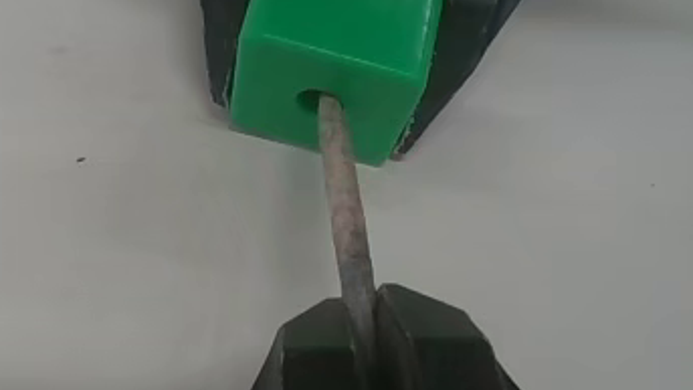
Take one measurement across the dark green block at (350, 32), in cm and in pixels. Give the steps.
Physical span ≈ 2.8 cm
Endpoints: (249, 5), (432, 54)
Span in the image = √((432 - 249)² + (54 - 5)²) = 189 px
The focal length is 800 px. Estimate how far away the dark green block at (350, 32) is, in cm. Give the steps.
Depth = focal length · physical span / span in the image = 800 · 2.8 / 189 = 11.9 cm
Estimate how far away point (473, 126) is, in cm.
14.4
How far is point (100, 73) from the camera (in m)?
0.140
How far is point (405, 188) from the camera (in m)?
0.138
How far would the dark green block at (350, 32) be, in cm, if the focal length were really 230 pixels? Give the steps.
Depth = focal length · physical span / span in the image = 230 · 2.8 / 189 = 3.4 cm
